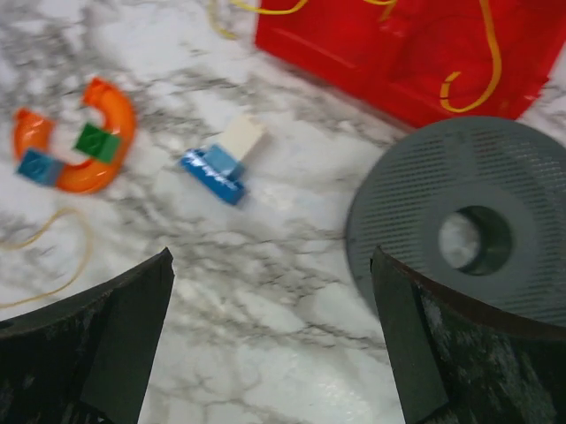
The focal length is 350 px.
Q1. Were the wrist camera rolled upside down about its lens axis, would the blue block seen at (38, 167) show up to the right or left of the black perforated spool?
(A) right
(B) left
A1. (A)

Q2. If the robot shifts sideways to the camera's left, does it go away from or toward the blue block seen at (38, 167)?
(A) away from
(B) toward
A2. (B)

Q3. If this image were shown on a transparent display and viewed from its back, is the green block seen at (95, 141) to the right or left of the black perforated spool?
(A) left
(B) right
A3. (B)

Q4. What sign is the green block seen at (95, 141)'s horizontal offset from centre if rightward counts as positive, positive or negative?
(A) negative
(B) positive
A4. (A)

